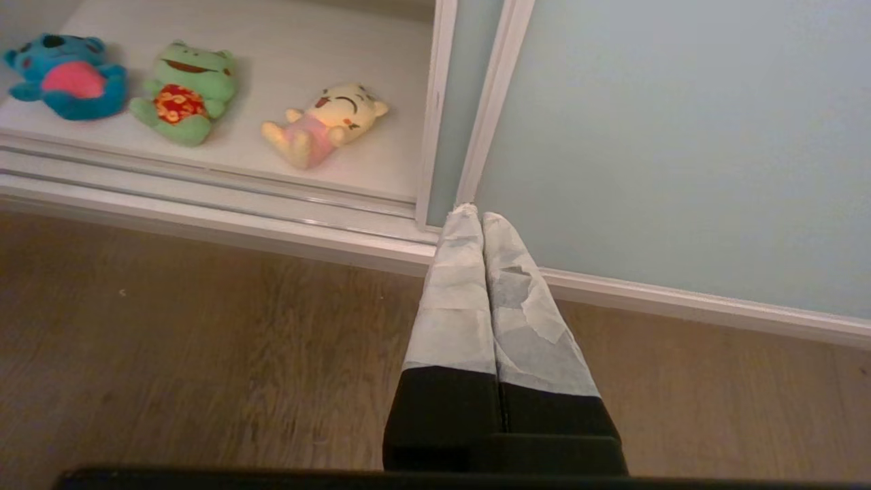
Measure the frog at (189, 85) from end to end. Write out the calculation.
Actual span: about 17.1 cm
Opposite edges: (160, 134), (211, 51)
Apparent span = sqrt((211 - 160)^2 + (134 - 51)^2) = 97 px
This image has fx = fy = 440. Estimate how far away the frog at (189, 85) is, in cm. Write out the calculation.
Distance = focal length * actual span / apparent span = 440 * 17.1 / 97 = 77.6 cm
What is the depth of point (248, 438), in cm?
65.0
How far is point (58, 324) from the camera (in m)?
0.688
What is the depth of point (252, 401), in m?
0.672
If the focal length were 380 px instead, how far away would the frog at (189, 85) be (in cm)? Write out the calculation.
Distance = focal length * actual span / apparent span = 380 * 17.1 / 97 = 67.0 cm
